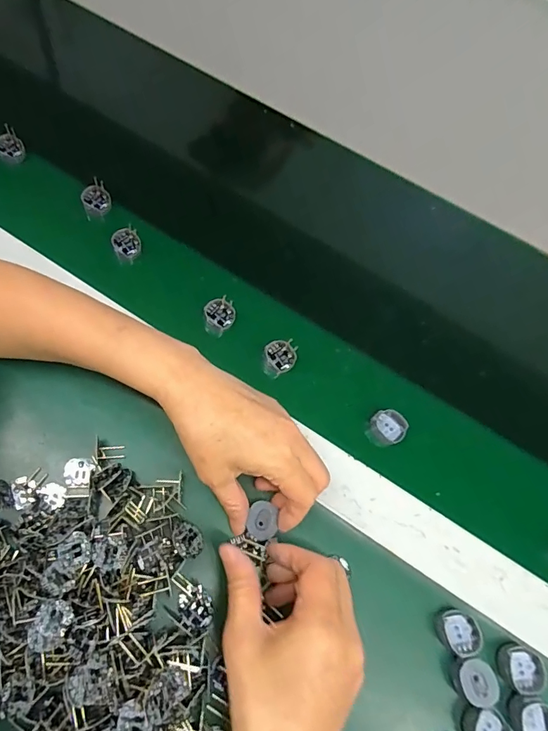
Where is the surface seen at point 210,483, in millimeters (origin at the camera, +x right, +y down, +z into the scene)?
(-52, 85, 309)

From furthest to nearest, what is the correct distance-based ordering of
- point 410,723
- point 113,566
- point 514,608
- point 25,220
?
point 25,220 → point 514,608 → point 410,723 → point 113,566

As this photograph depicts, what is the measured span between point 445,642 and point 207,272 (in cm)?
35.5

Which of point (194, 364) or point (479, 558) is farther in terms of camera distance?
point (479, 558)

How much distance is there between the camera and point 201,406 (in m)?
0.290

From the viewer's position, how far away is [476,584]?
1.208 feet

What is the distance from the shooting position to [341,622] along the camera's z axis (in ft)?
0.866

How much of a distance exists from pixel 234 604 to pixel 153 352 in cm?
17.0

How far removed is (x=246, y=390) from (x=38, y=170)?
1.118 ft

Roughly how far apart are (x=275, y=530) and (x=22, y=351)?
0.797 feet

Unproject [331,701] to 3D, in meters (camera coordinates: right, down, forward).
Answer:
(0.025, 0.185, 0.247)

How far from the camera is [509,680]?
1.141ft

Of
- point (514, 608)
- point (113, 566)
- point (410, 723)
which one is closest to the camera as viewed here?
point (113, 566)

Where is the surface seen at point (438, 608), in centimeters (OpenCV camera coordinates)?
(11.4, 18.5, 35.9)

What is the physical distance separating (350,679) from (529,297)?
0.776 metres

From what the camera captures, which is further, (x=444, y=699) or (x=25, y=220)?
(x=25, y=220)

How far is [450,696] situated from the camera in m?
0.340

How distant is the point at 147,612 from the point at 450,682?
224 millimetres

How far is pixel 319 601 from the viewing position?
0.268 metres

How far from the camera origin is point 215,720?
0.297m

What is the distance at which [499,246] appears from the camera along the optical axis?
83.8 centimetres

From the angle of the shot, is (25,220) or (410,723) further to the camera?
(25,220)

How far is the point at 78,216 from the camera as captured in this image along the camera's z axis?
1.401 feet
